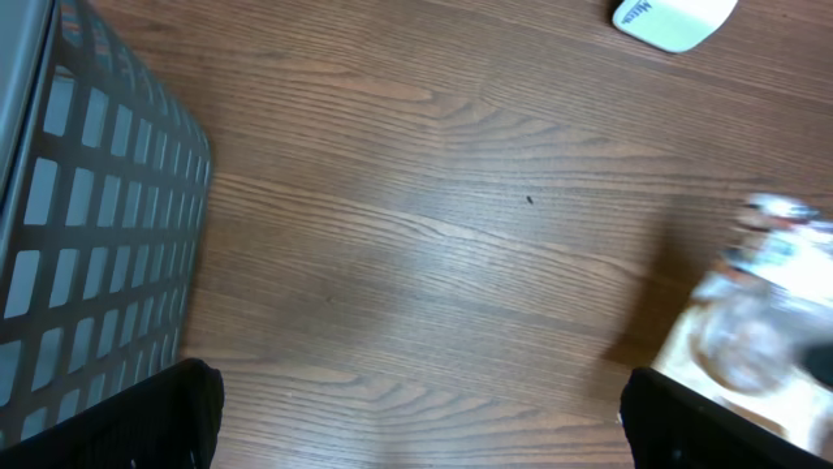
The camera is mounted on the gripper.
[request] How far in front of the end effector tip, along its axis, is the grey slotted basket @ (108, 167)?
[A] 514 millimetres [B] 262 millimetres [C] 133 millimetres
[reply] C
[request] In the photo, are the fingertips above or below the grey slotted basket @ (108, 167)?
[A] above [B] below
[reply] B
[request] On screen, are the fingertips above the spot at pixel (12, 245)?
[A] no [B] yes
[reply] A
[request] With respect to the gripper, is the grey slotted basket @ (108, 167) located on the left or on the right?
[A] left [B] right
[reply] A
